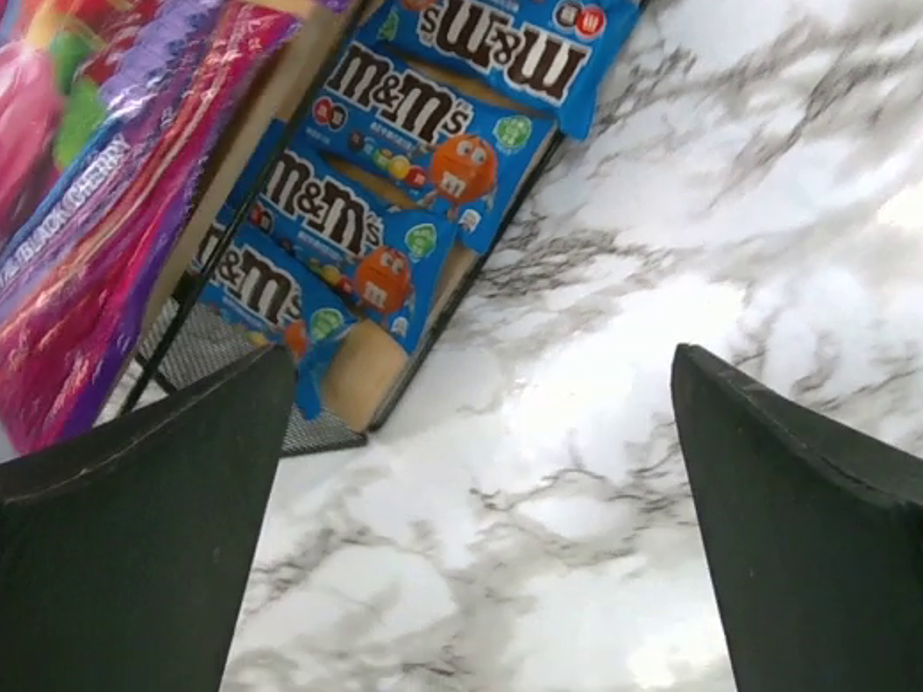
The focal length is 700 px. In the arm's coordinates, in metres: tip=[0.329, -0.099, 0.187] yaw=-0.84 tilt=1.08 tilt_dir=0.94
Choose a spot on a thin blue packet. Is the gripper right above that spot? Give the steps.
Thin blue packet: at (542, 39)
Spot straight below the gripper: (636, 376)
Offset right in the picture ~ -0.030 m
Offset up in the picture ~ 0.146 m
Picture right, in the arm's axes = (cos(yaw), sin(yaw)) = (cos(-0.84), sin(-0.84)) = (0.667, -0.745)
Picture up, in the arm's axes = (-sin(yaw), cos(yaw)) = (0.745, 0.667)
Move = offset right * picture right + offset up * picture up = -0.030 * (0.667, -0.745) + 0.146 * (0.745, 0.667) = (0.089, 0.120) m
Target = tip + move = (0.329, -0.099) + (0.089, 0.120) = (0.418, 0.021) m
Distance to move = sqrt(0.089**2 + 0.120**2) = 0.149 m
Lined up (within 0.02 m)? 0.149 >= 0.02, so no
